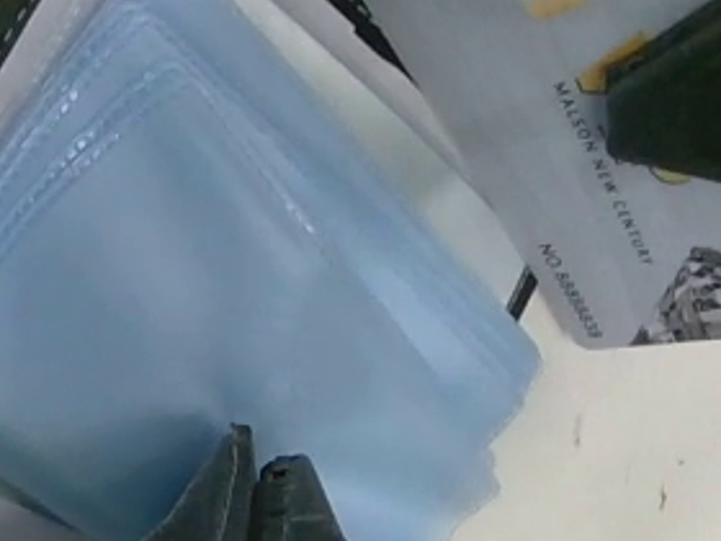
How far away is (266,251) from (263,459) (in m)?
0.030

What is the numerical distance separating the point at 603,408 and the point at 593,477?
0.015 metres

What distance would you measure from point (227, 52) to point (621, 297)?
0.085 m

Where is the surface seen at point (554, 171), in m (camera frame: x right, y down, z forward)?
(0.032, -0.016, 0.167)

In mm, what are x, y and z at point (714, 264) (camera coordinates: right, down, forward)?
(58, -1, 167)

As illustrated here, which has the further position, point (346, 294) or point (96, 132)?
point (346, 294)

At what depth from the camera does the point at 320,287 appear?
14.3 centimetres

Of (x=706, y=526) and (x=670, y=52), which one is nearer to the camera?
(x=670, y=52)

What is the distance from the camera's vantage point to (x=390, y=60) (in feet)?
0.526

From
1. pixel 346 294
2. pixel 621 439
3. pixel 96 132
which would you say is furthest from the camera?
pixel 621 439

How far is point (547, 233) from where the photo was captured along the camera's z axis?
0.579 feet

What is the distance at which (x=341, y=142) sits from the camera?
0.483 feet

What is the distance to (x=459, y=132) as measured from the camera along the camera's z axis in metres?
0.166

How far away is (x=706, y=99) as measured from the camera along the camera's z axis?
0.459 feet

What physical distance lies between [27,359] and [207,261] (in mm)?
27

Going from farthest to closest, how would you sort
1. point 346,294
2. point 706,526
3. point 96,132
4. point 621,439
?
1. point 706,526
2. point 621,439
3. point 346,294
4. point 96,132

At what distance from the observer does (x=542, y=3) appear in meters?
0.148

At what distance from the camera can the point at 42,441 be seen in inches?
4.89

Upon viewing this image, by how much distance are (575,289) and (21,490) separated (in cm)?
10.3

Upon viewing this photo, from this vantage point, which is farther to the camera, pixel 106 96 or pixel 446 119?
pixel 446 119

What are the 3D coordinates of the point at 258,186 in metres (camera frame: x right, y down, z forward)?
(-0.014, -0.011, 0.137)

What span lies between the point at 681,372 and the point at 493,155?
0.280 feet

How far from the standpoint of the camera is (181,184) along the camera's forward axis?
5.11 inches
